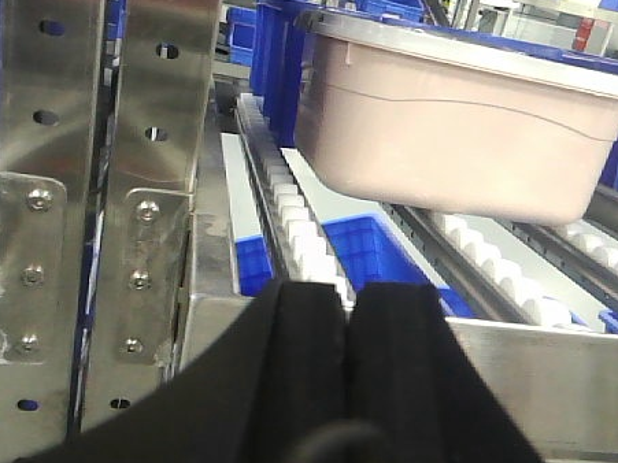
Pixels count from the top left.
- Distance of the pinkish-white plastic bin @ 459,123 from the lens, in centimetres? No need to be exact. Tell me briefly.
- 58 cm from the camera.
- How far does the pinkish-white plastic bin @ 459,123 sit from point 251,314, in centimetres? No need to be exact. Tell me briefly.
- ~50 cm
- how far away is point 137,459 from point 351,330
Measure in centimetres. No need to be exact. Tell me briefly.
- Approximately 4 cm.
- I want to know how far point 474,103 is from the camera. Measure in centimetres. No need to be exact. Answer in a sentence.
- Point 474,103 sits about 57 cm away.
